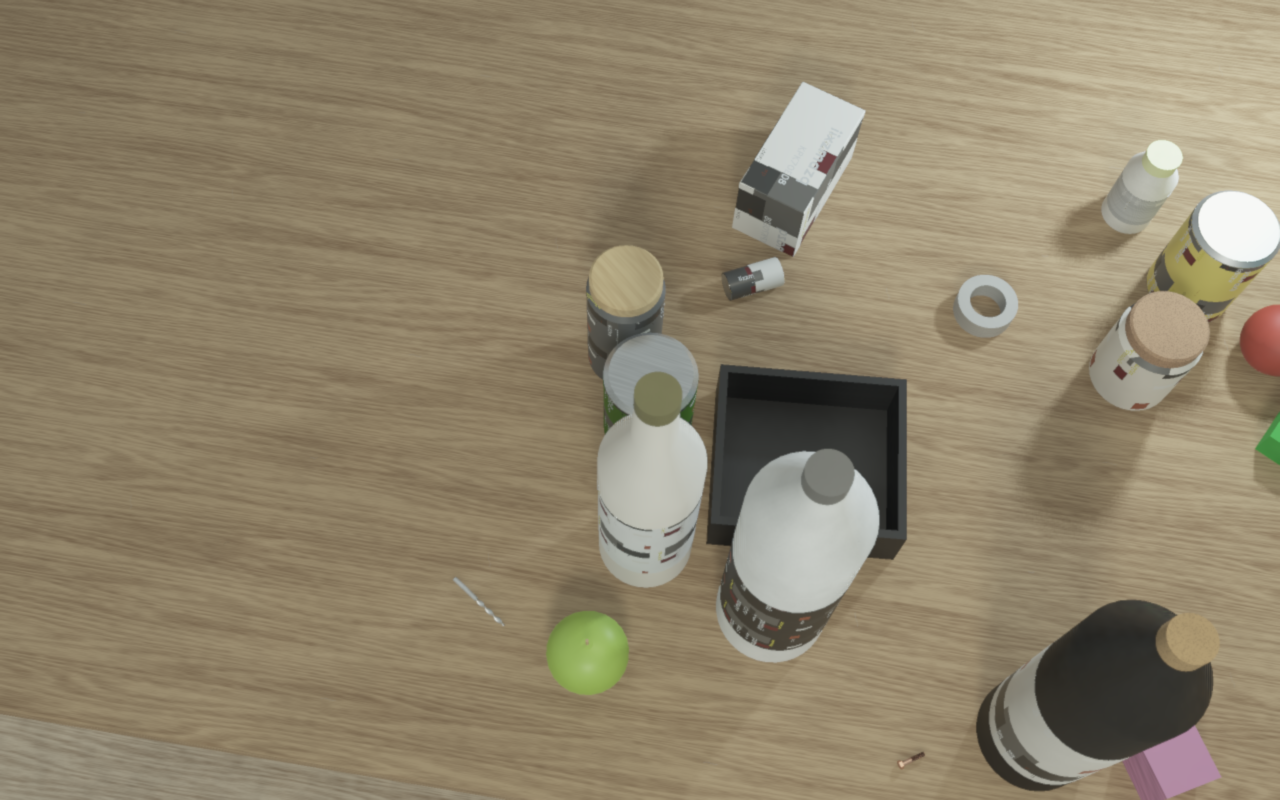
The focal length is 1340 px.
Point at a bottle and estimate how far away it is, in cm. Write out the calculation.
Position in the image: (795, 553)
Opposite edges: (738, 520), (848, 586)
Span in pixels = sqrt((848 - 738)**2 + (586 - 520)**2) = 128 px
Actual span ~ 8.4 cm
Depth = focal length * actual span / span in pixels = 1340 * 8.4 / 128 = 87.9 cm
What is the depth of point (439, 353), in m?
1.159
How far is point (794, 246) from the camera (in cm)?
118.8
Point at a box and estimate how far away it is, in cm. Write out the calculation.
Position in the image: (797, 168)
Opposite edges: (755, 238), (837, 98)
Span in pixels = sqrt((837 - 755)**2 + (238 - 98)**2) = 162 px
Actual span ~ 14.3 cm
Depth = focal length * actual span / span in pixels = 1340 * 14.3 / 162 = 118.3 cm
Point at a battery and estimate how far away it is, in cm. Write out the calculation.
Position in the image: (752, 279)
Opposite edges: (723, 287), (782, 270)
Span in pixels = sqrt((782 - 723)**2 + (287 - 270)**2) = 61 px
Actual span ~ 5.5 cm
Depth = focal length * actual span / span in pixels = 1340 * 5.5 / 61 = 120.8 cm
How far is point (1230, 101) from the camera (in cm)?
128.5
